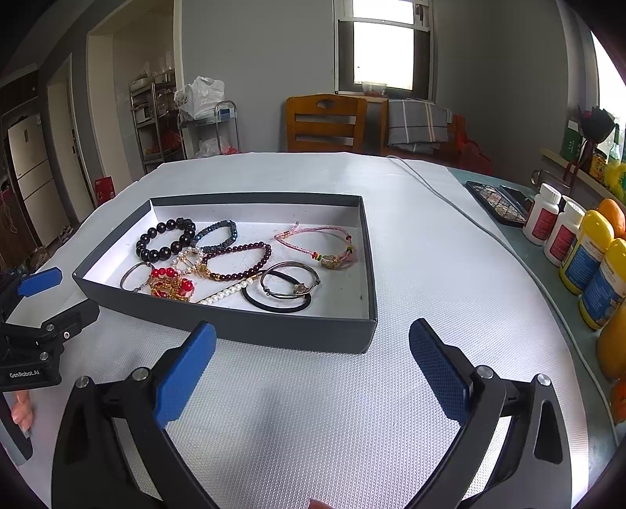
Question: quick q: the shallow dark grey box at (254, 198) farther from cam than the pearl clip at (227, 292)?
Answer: Yes.

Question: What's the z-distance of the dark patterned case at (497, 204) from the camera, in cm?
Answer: ~33.6 centimeters.

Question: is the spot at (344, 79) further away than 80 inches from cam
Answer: No.

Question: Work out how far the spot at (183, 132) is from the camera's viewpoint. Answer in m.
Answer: ~1.227 meters.

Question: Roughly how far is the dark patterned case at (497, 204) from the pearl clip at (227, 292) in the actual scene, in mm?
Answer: ~457 millimeters.

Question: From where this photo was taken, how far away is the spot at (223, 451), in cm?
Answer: ~10.2 centimeters.

